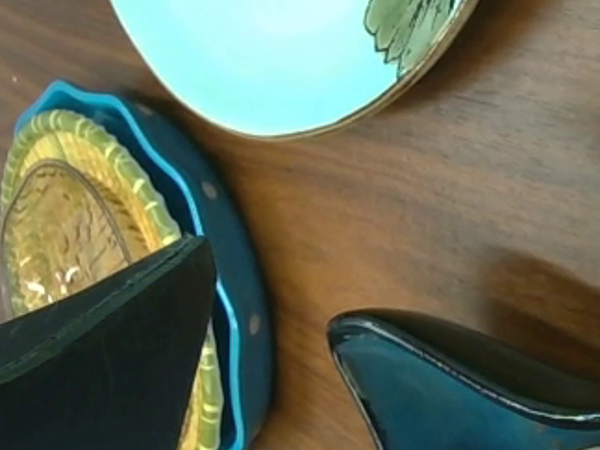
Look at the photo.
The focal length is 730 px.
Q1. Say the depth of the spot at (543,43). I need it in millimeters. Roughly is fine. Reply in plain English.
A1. Along the camera's viewing axis, the spot at (543,43) is 177 millimeters out.

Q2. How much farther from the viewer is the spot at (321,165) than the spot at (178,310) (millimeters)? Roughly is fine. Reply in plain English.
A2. Measured from the camera, the spot at (321,165) sits behind the spot at (178,310) by 119 millimeters.

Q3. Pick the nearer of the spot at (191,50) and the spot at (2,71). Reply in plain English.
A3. In the depth comparison of the spot at (191,50) and the spot at (2,71), the closer one is the spot at (191,50).

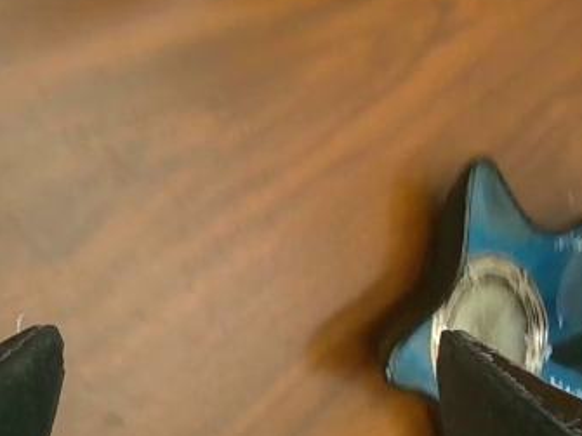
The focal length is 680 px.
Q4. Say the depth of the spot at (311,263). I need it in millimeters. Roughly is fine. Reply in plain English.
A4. Along the camera's viewing axis, the spot at (311,263) is 364 millimeters out.

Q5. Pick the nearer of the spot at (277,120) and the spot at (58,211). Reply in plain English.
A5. In the depth comparison of the spot at (277,120) and the spot at (58,211), the closer one is the spot at (58,211).

